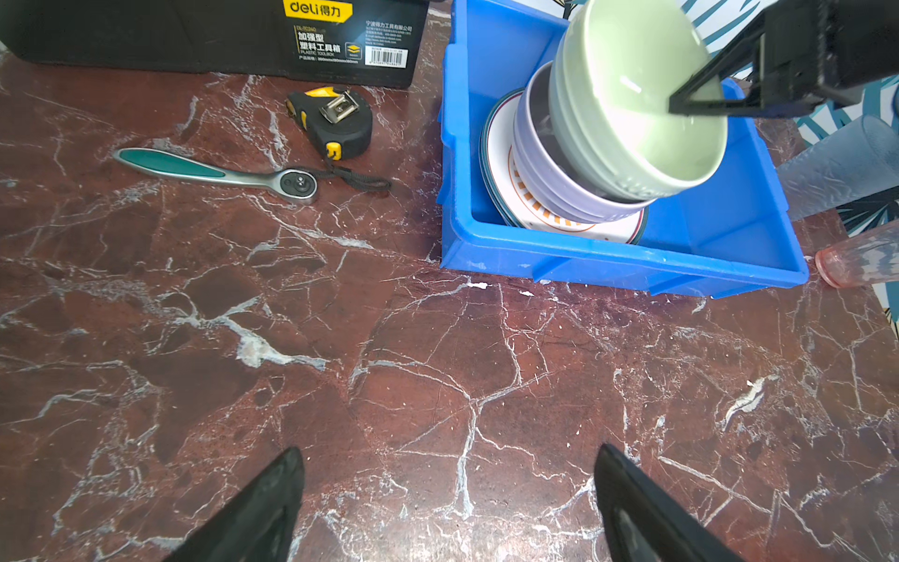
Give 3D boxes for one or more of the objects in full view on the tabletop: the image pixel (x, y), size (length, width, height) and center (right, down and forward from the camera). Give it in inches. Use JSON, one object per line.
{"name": "green ratchet wrench", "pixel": [296, 186], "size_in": [5.9, 1.0, 0.7], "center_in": [-7.6, -3.3, 10.6]}
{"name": "black yellow tape measure", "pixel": [338, 123], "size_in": [2.7, 2.4, 1.4], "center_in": [-4.3, -5.5, 12.0]}

